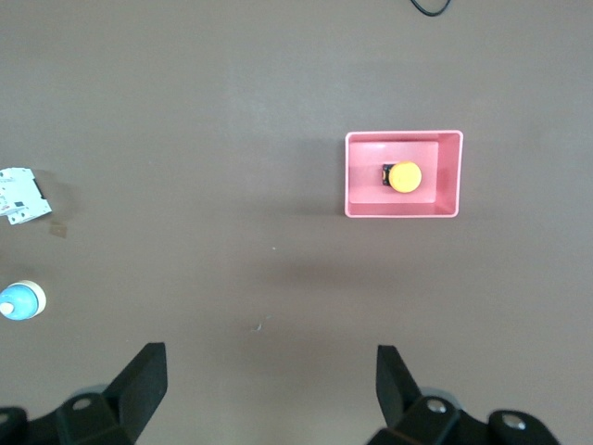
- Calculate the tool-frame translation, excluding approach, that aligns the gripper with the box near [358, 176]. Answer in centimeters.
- Aligning the claw with the box near [358, 176] in gripper coordinates takes 10.1 cm right and 8.6 cm up.
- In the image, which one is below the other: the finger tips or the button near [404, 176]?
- In the image, the finger tips are below the button near [404, 176].
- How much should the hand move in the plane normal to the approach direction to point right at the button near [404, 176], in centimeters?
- It's 14.4 cm right and 8.5 cm up in the gripper's frame.
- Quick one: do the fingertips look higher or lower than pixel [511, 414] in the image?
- In the image, the fingertips appear higher than pixel [511, 414].
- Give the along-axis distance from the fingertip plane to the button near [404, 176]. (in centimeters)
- The button near [404, 176]: 28.9 cm.
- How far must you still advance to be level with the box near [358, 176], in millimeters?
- 376 mm from the fingertips.
